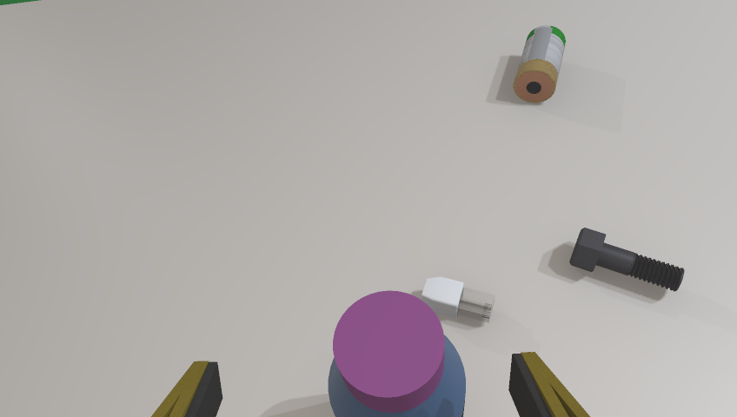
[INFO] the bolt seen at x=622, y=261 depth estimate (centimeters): 23.2
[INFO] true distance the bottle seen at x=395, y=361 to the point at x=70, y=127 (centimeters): 34.4
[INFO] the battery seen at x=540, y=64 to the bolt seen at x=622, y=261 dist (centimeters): 13.8
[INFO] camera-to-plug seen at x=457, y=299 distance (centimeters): 23.0
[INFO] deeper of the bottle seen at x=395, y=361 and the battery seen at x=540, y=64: battery
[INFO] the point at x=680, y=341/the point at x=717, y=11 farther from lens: point at x=717, y=11
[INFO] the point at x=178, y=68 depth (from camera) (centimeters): 39.9
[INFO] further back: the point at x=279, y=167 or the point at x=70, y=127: point at x=70, y=127
